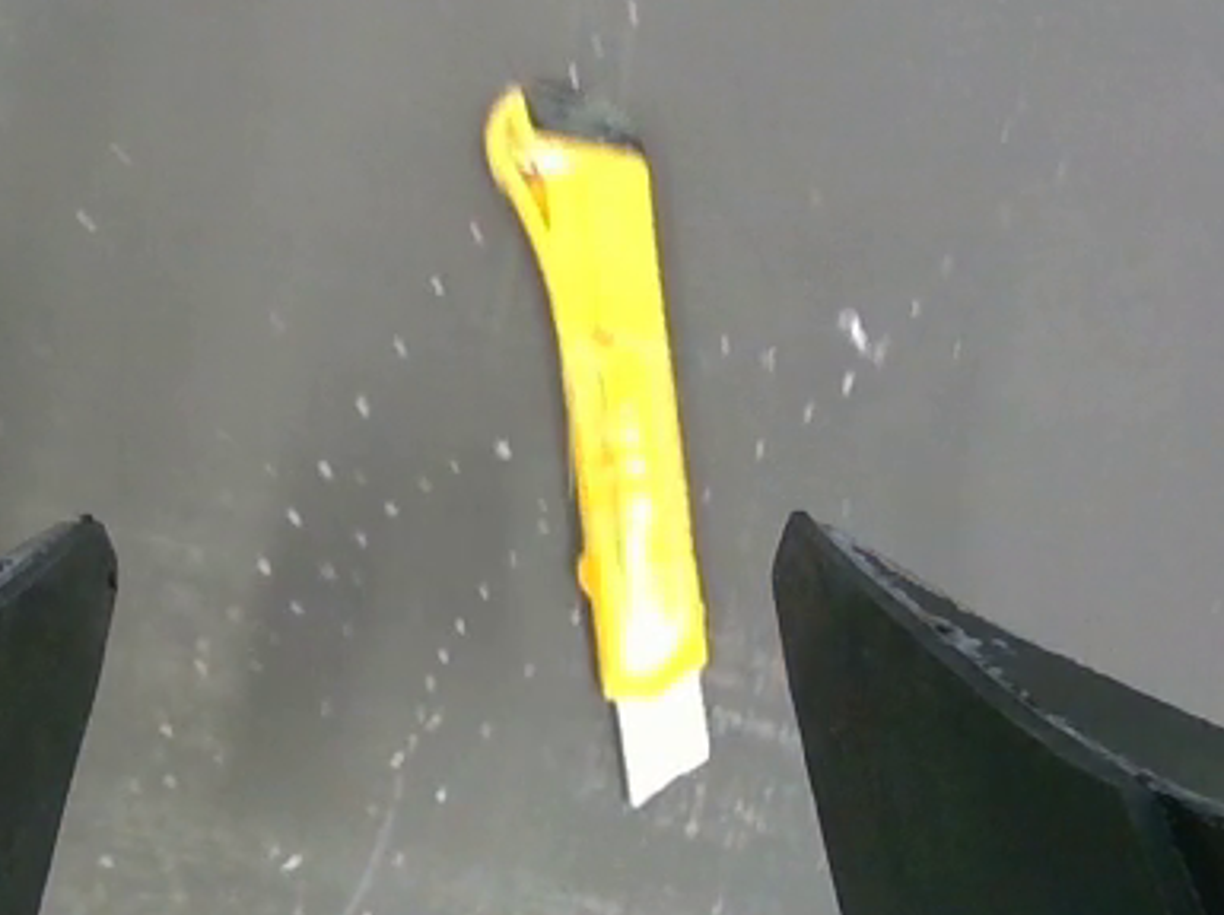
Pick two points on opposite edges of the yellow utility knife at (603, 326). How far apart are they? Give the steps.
Real size ~ 15.1 cm
Edge pixels: (550, 82), (698, 765)
Size in pixels = sqrt((698 - 550)**2 + (765 - 82)**2) = 699 px
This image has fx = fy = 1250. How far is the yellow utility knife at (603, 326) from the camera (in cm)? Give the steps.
Depth = focal length * real size / size in pixels = 1250 * 15.1 / 699 = 27.0 cm
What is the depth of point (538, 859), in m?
0.256
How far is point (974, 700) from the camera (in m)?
0.103
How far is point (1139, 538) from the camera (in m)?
0.271
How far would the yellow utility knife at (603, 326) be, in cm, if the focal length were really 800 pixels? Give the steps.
Depth = focal length * real size / size in pixels = 800 * 15.1 / 699 = 17.3 cm
